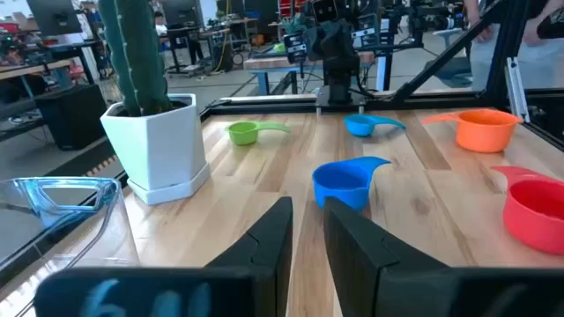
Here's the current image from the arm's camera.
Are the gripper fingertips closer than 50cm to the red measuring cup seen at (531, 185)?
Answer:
yes
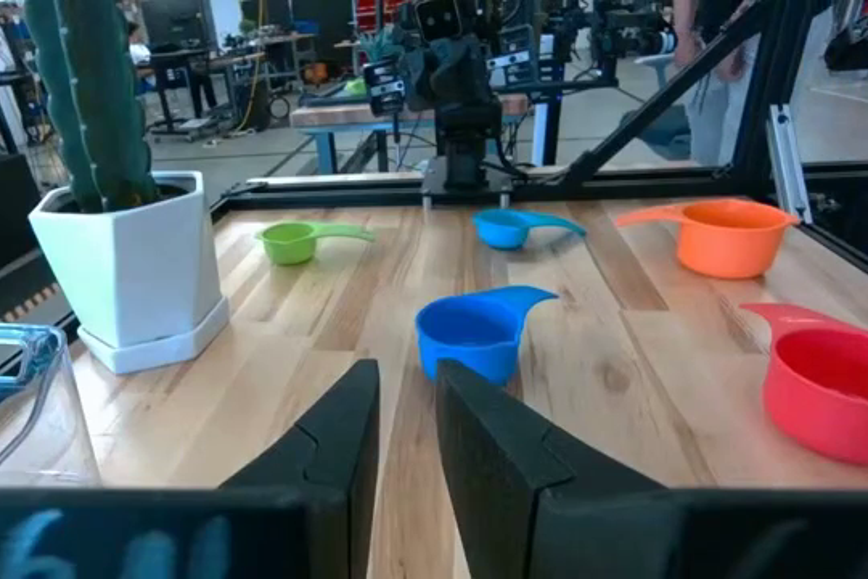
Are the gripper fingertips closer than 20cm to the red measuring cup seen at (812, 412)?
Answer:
no
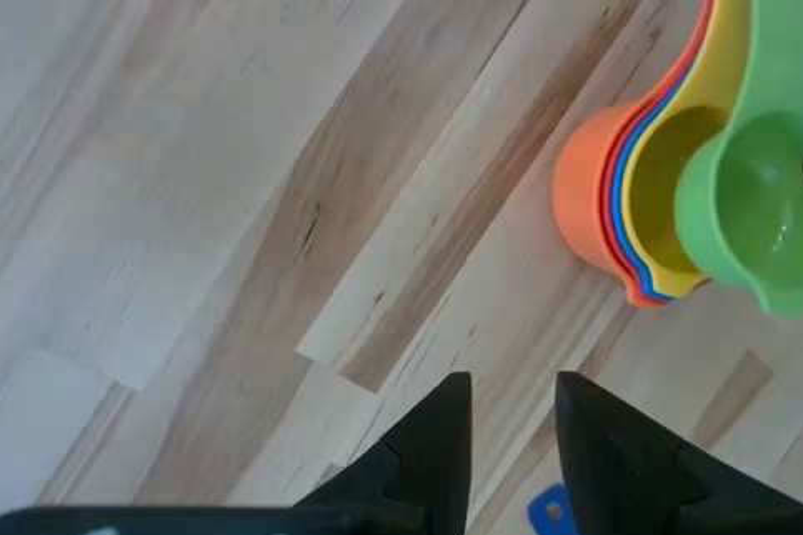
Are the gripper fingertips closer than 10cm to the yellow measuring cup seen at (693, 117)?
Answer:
no
